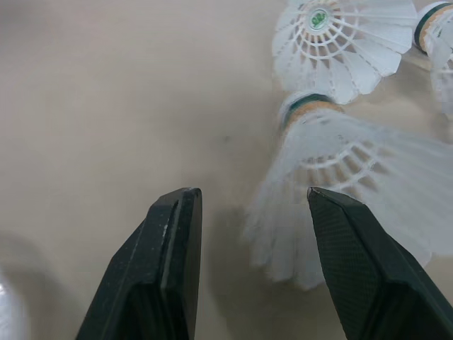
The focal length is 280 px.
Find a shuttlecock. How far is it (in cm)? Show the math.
Location: (335, 45)
Edges: (272, 52), (405, 52)
Apparent size = 405 − 272 = 133 px
True size ≈ 7.1 cm
Distance = focal length × true size / apparent size = 280 × 7.1 / 133 = 14.9 cm
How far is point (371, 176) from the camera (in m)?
0.127
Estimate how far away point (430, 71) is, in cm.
15.1
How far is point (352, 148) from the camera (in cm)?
13.0
